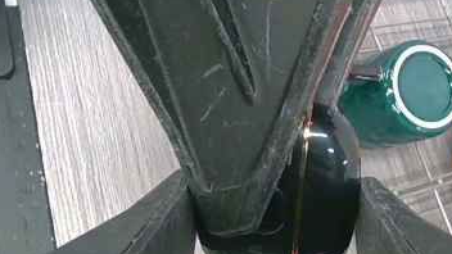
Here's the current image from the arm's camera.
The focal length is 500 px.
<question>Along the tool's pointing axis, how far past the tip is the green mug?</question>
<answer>19.1 cm</answer>
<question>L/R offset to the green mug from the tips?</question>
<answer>9.4 cm right</answer>
